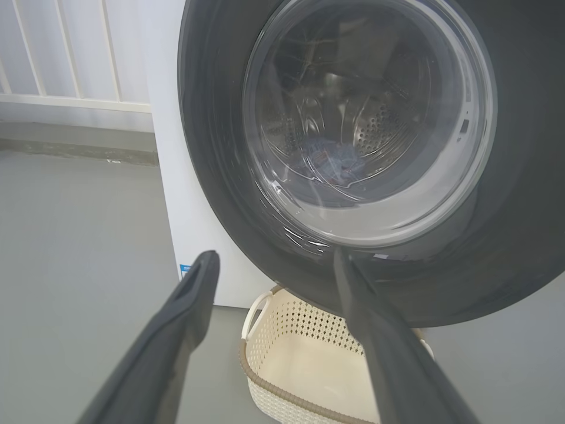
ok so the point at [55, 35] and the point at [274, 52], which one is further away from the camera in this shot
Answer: I think the point at [55, 35].
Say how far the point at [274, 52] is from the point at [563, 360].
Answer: approx 86.1 cm
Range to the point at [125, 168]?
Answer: The point at [125, 168] sits about 120.8 cm away.
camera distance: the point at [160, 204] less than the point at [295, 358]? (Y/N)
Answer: N.
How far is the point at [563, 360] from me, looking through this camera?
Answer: About 60.1 cm from the camera.
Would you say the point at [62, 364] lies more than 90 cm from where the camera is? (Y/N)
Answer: N.
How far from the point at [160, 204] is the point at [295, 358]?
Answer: About 70.3 cm, straight-line.
